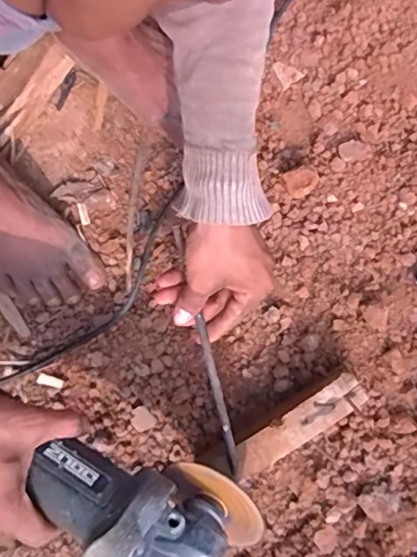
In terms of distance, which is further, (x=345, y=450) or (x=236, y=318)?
(x=345, y=450)

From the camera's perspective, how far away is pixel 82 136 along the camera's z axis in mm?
610

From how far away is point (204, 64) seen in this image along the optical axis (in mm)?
383

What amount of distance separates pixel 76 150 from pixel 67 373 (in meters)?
0.248

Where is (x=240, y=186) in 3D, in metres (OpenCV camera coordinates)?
(0.026, -0.072, 0.408)

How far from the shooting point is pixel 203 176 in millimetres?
413

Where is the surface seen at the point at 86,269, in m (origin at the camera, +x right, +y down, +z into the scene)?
(-0.128, -0.011, 0.576)

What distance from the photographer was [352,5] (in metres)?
0.585

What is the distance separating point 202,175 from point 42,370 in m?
0.298

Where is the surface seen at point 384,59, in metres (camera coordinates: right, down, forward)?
(0.204, -0.254, 0.579)

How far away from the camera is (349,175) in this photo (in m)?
0.562

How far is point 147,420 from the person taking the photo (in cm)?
56.6

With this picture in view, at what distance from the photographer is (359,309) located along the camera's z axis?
1.792ft

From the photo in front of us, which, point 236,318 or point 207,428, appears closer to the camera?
point 236,318

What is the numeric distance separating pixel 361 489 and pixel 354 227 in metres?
0.271

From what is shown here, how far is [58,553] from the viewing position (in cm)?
56.2

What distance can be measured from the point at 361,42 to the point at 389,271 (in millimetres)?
267

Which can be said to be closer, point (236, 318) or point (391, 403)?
point (236, 318)

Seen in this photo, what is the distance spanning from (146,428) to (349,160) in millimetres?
357

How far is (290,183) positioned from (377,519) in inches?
13.79

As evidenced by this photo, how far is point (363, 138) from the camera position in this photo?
1.879ft
